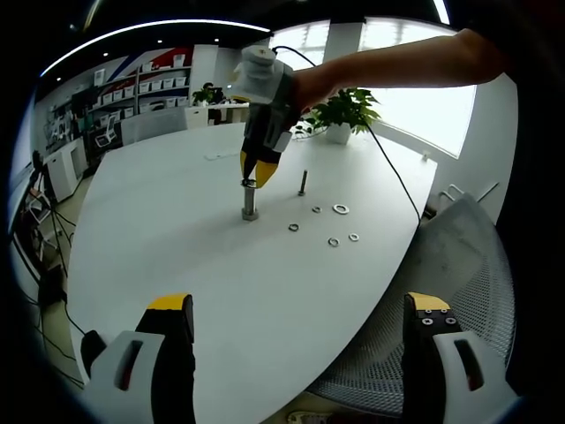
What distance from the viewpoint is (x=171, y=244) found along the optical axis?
0.797ft

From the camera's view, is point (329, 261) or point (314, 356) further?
point (329, 261)

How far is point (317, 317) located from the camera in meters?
0.194

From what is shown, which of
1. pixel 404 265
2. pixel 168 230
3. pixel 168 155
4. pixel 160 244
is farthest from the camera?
pixel 168 155

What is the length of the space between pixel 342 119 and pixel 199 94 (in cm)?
248.5

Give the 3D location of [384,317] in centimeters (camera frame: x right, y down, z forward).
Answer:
(12.1, 13.2, 20.0)

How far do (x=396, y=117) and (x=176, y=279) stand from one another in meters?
2.918

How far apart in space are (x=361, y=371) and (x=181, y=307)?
0.608 feet

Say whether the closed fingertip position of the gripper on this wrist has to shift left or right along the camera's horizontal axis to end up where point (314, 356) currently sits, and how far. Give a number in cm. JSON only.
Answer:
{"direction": "right", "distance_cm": 2.0}

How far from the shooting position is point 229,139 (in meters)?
0.761

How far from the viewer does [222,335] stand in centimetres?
15.8

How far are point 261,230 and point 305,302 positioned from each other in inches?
5.57

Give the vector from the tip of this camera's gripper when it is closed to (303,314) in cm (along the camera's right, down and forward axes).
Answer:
(0.9, 5.3, 8.1)

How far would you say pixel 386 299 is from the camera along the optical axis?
22.7 centimetres

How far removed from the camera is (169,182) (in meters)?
0.390

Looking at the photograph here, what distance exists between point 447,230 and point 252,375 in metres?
0.429

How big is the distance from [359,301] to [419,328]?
0.166 meters

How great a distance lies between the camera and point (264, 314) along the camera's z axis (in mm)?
188

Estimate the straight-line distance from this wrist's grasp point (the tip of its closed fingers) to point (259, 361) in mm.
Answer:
95

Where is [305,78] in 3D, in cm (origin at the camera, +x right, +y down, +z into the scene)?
(1.7, -19.0, 20.5)

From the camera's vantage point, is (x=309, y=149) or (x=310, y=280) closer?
(x=310, y=280)

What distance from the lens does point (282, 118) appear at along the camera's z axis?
0.718 feet

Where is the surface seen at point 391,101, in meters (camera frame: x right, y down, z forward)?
(1.421, -1.662, 2.040)

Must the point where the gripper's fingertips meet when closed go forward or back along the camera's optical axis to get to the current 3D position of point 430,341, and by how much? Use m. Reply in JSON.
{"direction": "back", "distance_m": 0.063}

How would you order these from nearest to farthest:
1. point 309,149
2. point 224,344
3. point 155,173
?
point 224,344, point 155,173, point 309,149

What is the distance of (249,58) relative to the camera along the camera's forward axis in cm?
14.9

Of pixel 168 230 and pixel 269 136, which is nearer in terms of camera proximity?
pixel 269 136
